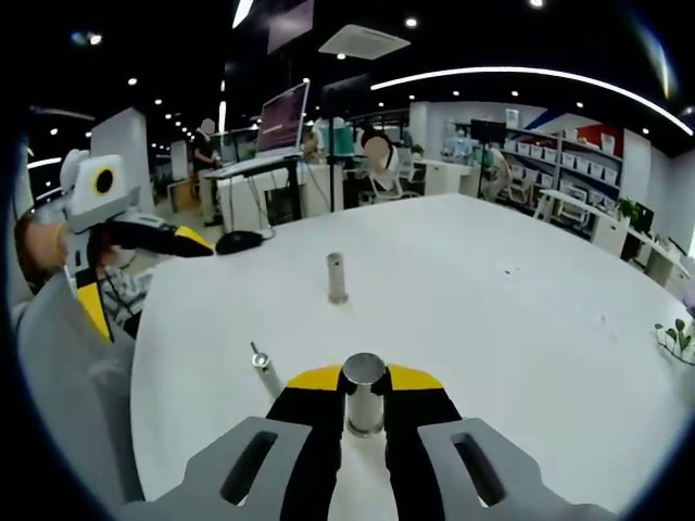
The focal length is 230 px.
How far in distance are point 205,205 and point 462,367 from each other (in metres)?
3.918

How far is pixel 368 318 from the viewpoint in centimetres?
27.1

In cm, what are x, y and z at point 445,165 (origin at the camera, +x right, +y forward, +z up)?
(129.6, 304.6, 149.5)

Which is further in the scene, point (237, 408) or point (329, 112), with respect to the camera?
point (329, 112)

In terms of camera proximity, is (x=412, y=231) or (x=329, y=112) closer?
(x=412, y=231)

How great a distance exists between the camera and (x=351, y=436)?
5.67 inches

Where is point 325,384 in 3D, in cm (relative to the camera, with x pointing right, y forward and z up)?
(-1.4, 8.6, -5.0)

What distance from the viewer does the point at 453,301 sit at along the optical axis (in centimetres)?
29.6

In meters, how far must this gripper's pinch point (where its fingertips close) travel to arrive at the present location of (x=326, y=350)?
0.112

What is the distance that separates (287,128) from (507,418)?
0.828 meters

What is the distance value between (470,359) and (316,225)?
469 millimetres

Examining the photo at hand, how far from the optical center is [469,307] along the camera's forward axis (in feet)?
0.928

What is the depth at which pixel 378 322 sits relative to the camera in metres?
0.264

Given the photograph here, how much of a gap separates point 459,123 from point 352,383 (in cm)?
607.9

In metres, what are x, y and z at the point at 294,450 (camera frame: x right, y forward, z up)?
(-0.017, 0.044, -0.049)

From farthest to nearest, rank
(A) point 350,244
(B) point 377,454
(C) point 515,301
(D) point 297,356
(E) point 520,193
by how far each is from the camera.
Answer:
(E) point 520,193 > (A) point 350,244 > (C) point 515,301 > (D) point 297,356 > (B) point 377,454

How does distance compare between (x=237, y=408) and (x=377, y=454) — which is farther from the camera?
(x=237, y=408)

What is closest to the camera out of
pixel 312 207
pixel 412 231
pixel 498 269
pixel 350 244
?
pixel 498 269

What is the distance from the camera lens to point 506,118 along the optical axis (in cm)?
360.4

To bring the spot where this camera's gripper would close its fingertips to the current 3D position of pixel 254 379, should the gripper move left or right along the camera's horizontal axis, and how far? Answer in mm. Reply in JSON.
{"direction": "left", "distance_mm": 106}

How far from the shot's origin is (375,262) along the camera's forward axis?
39.8 cm

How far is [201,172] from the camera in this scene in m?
2.543

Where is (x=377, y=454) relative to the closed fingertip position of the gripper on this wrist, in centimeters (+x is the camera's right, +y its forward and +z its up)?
(1.0, 0.4, -8.0)

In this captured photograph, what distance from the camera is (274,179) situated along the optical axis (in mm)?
1776

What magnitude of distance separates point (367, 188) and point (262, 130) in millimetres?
1707

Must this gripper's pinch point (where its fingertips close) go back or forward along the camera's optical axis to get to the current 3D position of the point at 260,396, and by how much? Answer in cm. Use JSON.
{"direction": "forward", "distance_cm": 4.6}

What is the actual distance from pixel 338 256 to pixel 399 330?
0.367 feet
